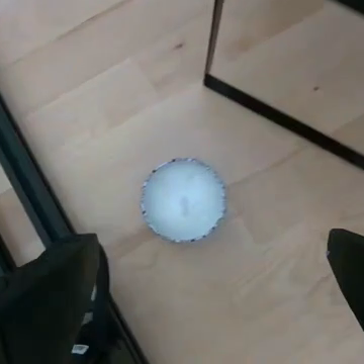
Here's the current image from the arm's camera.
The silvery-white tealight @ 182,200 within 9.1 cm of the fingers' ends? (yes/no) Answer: no
